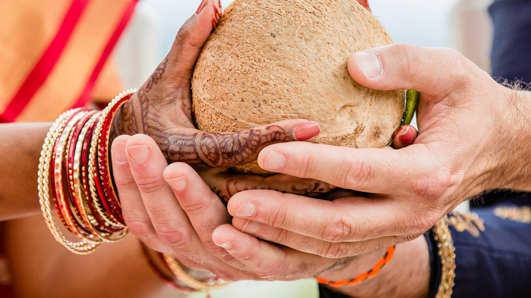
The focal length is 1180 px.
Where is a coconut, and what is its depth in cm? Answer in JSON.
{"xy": [292, 66], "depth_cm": 57.1}
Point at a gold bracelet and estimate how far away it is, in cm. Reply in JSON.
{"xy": [44, 188], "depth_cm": 63.9}
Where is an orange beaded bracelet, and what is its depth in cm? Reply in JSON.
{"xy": [363, 275], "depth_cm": 67.2}
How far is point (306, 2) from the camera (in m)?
0.590
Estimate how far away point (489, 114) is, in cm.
58.6
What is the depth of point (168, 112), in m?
0.602
